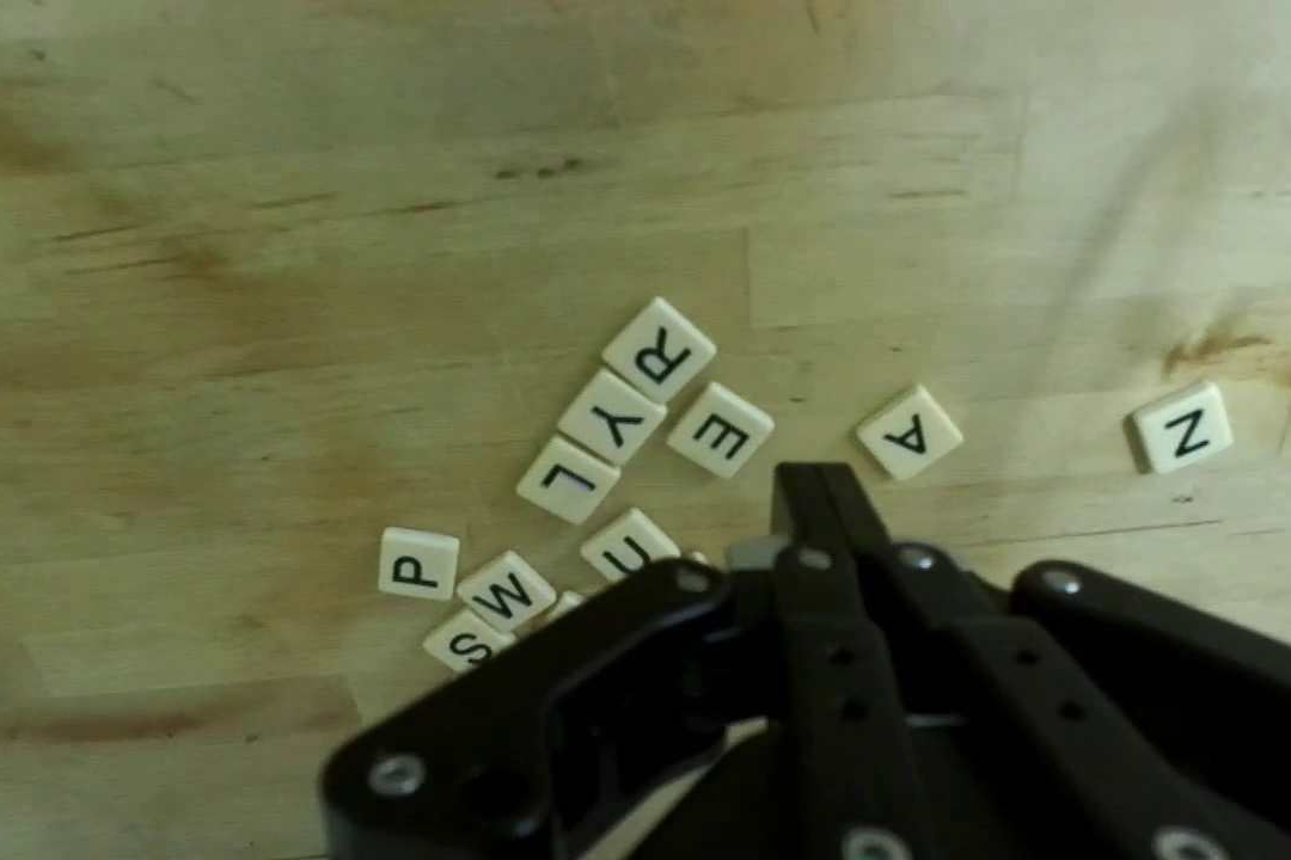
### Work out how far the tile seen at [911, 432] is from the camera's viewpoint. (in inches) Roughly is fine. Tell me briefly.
Seen from the camera, the tile seen at [911, 432] lies at a depth of 8 inches.

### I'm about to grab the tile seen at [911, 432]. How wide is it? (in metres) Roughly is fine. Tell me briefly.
The estimated width of the tile seen at [911, 432] is 0.02 metres.

